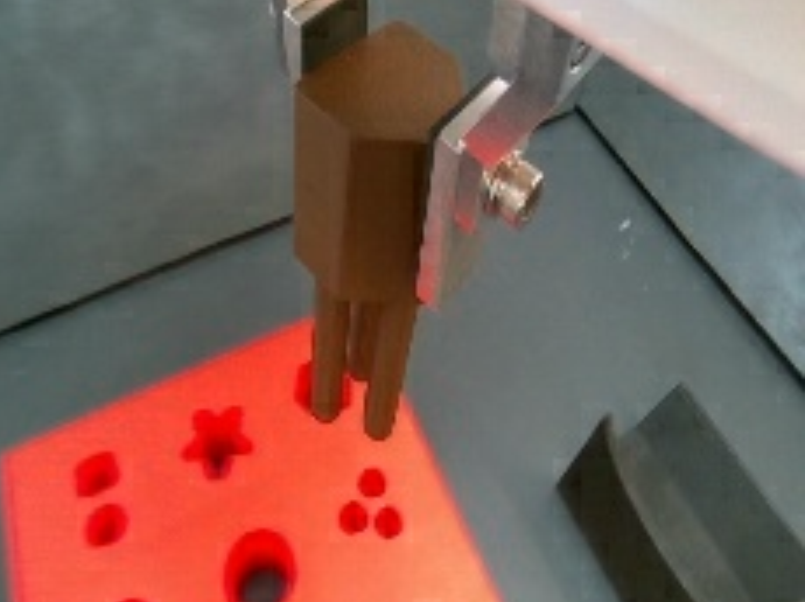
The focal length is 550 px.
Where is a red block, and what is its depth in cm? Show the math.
Position in the image: (295, 586)
Endpoints: (8, 545), (470, 545)
Apparent span = 470 − 8 = 462 px
Real span ≈ 24.9 cm
Distance from the camera = focal length × real span / apparent span = 550 × 24.9 / 462 = 29.6 cm
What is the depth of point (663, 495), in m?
0.378
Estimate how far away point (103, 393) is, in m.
0.389
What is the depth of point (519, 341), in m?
0.439
